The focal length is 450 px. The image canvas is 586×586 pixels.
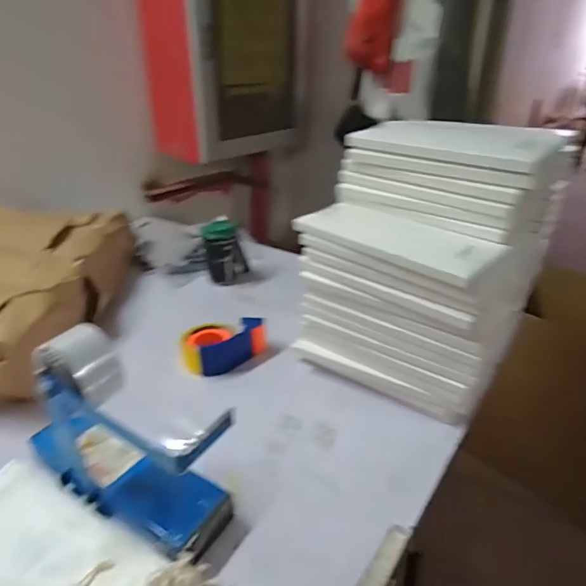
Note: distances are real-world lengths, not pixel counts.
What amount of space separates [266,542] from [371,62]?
1485 millimetres

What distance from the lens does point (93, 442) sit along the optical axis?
0.61 m

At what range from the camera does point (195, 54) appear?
1275 mm

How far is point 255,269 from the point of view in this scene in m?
1.17

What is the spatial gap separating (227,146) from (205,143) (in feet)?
0.29

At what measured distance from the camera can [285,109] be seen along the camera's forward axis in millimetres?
1607

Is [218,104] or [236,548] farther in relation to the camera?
[218,104]

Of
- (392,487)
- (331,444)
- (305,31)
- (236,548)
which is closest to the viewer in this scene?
(236,548)

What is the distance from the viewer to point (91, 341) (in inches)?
19.54

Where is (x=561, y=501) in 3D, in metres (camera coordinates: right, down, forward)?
(0.682, 0.530, 1.154)

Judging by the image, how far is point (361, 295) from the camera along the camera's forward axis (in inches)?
27.46

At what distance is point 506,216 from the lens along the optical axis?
0.61 meters

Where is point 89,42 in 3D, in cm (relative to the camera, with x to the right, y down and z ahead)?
(-55.7, -68.5, 124.2)

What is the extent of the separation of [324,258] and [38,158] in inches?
34.46

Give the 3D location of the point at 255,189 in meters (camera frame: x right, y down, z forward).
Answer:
(-0.143, -0.391, 1.724)

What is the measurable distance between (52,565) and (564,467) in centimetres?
118.9

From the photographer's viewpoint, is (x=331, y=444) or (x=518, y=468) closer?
(x=331, y=444)

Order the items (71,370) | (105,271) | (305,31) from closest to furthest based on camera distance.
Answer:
(71,370), (105,271), (305,31)

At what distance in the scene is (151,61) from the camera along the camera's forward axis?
55.56 inches

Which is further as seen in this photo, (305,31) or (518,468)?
(305,31)

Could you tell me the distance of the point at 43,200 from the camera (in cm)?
118.7

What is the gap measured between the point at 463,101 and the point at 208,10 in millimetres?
902

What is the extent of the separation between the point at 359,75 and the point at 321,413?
136.6cm
